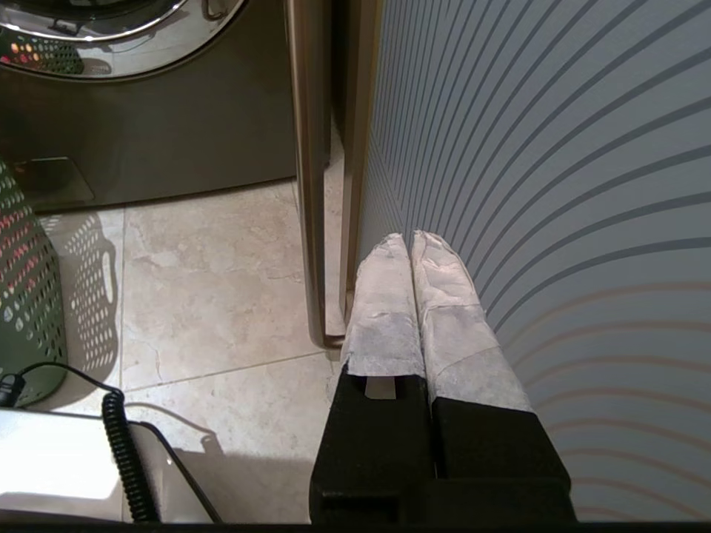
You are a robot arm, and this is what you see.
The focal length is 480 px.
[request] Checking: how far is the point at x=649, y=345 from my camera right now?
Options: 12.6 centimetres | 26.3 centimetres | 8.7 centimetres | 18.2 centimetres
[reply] 18.2 centimetres
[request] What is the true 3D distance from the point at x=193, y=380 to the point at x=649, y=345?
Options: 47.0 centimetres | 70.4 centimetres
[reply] 70.4 centimetres
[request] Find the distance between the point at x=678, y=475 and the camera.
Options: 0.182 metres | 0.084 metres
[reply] 0.182 metres
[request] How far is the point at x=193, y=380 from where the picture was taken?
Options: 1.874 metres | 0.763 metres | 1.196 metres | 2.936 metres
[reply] 0.763 metres
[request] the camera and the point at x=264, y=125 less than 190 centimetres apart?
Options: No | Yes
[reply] Yes
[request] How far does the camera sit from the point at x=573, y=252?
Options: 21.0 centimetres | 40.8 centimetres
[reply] 21.0 centimetres
